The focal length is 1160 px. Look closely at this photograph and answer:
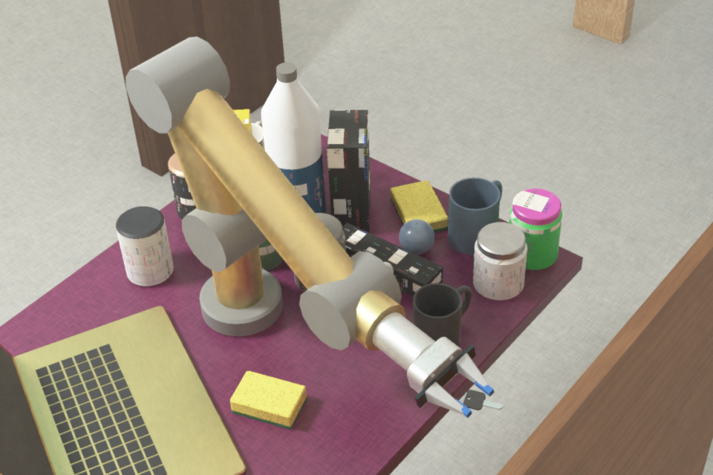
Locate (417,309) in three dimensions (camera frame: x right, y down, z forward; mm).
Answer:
(87, 102, 1642)

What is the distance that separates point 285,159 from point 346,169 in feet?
0.324

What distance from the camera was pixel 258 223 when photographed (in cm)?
154.5

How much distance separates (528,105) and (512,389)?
1.197 m

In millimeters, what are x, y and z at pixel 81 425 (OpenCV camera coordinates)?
(-381, 261, 1599)

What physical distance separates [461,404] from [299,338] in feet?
1.187

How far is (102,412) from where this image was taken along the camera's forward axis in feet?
5.294

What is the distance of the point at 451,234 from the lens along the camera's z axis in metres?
1.845

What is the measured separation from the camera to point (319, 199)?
183.9cm

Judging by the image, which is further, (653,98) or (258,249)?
(653,98)

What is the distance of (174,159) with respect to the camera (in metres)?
1.873

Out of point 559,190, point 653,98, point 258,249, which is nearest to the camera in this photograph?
point 258,249

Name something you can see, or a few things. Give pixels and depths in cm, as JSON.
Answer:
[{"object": "laptop", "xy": [111, 406], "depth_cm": 162.1}]

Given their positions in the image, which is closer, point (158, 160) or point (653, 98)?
point (158, 160)

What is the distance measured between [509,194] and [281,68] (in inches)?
71.07

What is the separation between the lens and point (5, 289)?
125.41 inches

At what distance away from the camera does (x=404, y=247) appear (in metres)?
1.827

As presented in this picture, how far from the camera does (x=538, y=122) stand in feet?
12.019
